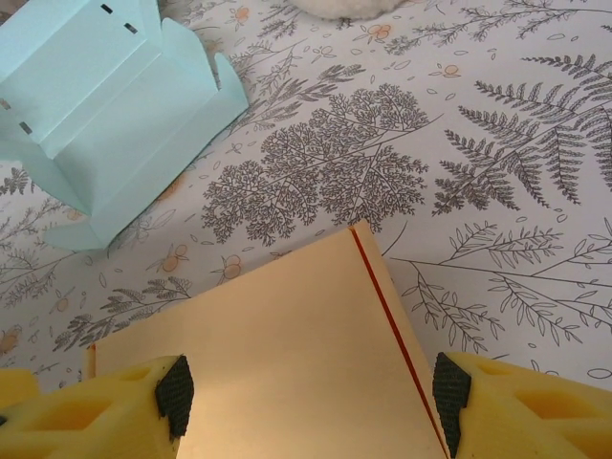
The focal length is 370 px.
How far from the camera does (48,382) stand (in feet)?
0.77

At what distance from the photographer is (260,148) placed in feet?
0.85

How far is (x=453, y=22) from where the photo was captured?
0.25 metres

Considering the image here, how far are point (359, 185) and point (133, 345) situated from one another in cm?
14.5

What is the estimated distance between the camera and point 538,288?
0.17m

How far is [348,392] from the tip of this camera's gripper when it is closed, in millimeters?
48

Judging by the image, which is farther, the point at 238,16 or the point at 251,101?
the point at 238,16

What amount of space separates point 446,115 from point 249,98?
0.15m

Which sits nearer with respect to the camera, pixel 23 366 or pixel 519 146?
pixel 519 146

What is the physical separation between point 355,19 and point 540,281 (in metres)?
0.23

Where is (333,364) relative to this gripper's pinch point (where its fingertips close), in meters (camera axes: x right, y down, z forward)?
(0.008, 0.015, 0.046)

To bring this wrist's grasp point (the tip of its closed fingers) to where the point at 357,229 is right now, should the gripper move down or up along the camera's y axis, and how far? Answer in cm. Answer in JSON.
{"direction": "up", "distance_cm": 3.5}

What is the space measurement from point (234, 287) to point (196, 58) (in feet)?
0.72

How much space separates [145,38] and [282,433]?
38.7cm

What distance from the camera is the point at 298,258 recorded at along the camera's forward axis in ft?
0.53

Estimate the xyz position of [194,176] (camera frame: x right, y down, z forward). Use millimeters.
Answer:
(-82, -38, 268)

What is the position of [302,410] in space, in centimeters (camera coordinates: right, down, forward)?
(-0.2, 6.7, 13.6)

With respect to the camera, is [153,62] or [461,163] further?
[153,62]

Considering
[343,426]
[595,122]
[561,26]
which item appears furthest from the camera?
[561,26]

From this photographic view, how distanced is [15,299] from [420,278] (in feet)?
0.96

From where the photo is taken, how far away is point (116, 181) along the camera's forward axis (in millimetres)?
295

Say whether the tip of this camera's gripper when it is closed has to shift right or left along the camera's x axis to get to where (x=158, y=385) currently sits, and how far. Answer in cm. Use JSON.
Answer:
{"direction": "left", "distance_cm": 3.1}

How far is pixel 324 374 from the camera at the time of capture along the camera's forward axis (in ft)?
0.46

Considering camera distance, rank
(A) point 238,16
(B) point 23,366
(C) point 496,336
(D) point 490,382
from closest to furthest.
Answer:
(D) point 490,382 < (C) point 496,336 < (B) point 23,366 < (A) point 238,16

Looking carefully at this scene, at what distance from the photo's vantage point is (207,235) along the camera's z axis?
24.2 centimetres

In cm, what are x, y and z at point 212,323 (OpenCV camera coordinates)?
(-4.2, 4.2, 16.4)

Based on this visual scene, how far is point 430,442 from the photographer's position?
0.388ft
